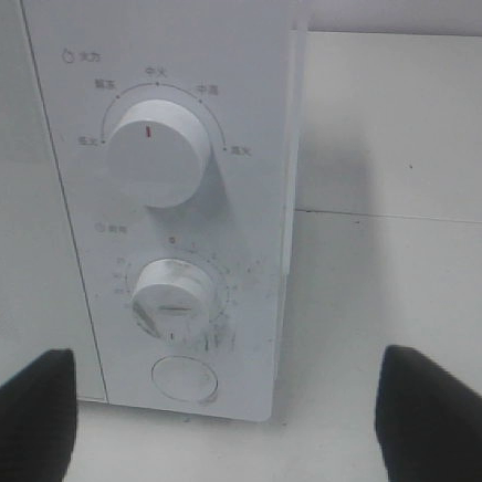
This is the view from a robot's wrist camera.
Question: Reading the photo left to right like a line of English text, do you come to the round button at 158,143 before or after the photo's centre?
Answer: before

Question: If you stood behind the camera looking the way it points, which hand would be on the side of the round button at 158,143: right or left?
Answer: left

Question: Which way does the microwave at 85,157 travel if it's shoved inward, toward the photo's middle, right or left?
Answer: right

